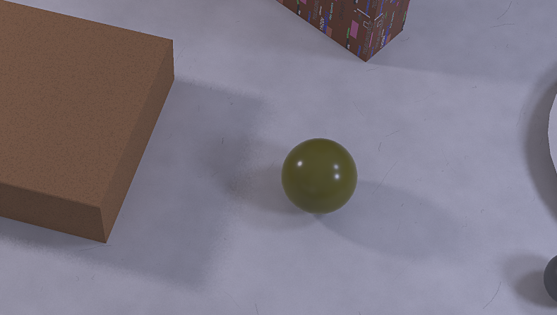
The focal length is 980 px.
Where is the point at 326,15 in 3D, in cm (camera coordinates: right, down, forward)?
(4.1, -12.0, 82.7)

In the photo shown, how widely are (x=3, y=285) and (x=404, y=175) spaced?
311 millimetres

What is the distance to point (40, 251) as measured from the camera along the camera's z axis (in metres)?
0.708

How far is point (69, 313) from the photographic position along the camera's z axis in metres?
0.682

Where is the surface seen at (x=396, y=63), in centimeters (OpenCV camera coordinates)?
(10.0, -8.0, 83.1)

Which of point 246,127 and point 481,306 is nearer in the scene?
point 481,306

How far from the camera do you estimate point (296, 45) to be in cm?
83.7

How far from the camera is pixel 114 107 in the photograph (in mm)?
724

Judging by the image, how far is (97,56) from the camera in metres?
0.751

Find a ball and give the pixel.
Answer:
[319,176]

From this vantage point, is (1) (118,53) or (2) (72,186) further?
(1) (118,53)

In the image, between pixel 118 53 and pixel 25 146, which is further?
pixel 118 53

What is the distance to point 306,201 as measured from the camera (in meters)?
0.707

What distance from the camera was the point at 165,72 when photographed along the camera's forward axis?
76.9cm

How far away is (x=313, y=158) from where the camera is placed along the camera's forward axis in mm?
701

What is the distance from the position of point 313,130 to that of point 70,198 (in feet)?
0.686

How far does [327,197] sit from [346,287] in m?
0.067

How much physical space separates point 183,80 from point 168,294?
0.645 ft
